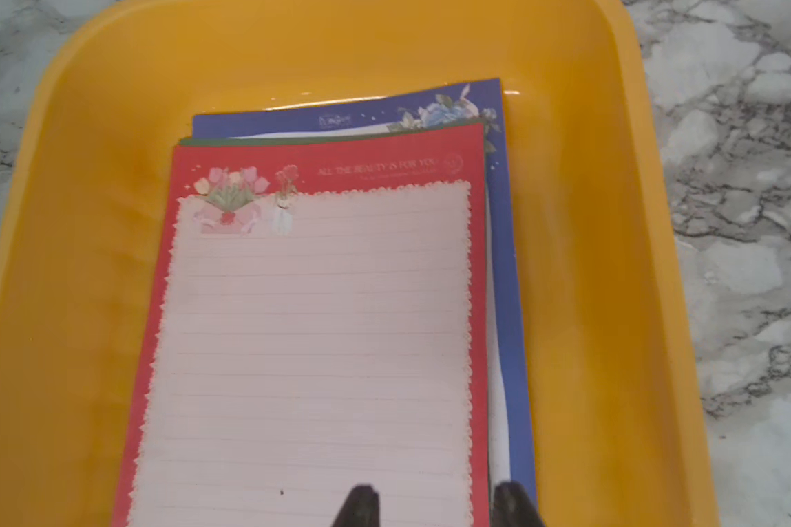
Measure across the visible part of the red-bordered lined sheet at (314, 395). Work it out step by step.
True size: about 16.6 cm
Opposite edges: (134, 395), (485, 395)
Apparent size = 485 - 134 = 351 px
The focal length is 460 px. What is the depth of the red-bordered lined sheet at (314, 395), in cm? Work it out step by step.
Depth = focal length * true size / apparent size = 460 * 16.6 / 351 = 21.8 cm
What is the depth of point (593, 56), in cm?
18.8
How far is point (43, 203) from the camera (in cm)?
18.5
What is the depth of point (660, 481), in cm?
15.1
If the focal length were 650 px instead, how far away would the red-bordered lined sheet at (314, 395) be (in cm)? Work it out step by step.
Depth = focal length * true size / apparent size = 650 * 16.6 / 351 = 30.7 cm
